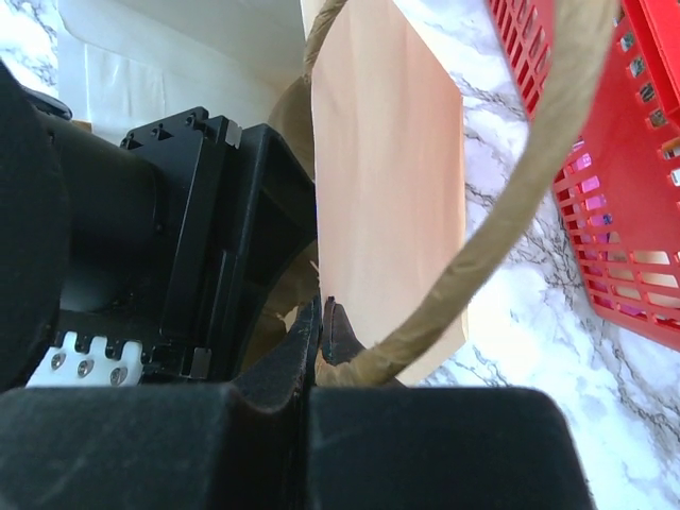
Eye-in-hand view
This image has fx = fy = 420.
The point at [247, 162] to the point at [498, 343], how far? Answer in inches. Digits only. 13.5
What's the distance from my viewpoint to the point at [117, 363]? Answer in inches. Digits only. 5.1
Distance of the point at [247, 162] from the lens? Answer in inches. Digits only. 6.1
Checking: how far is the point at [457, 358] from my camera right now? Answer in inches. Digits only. 16.4
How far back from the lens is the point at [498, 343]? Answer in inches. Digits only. 16.2
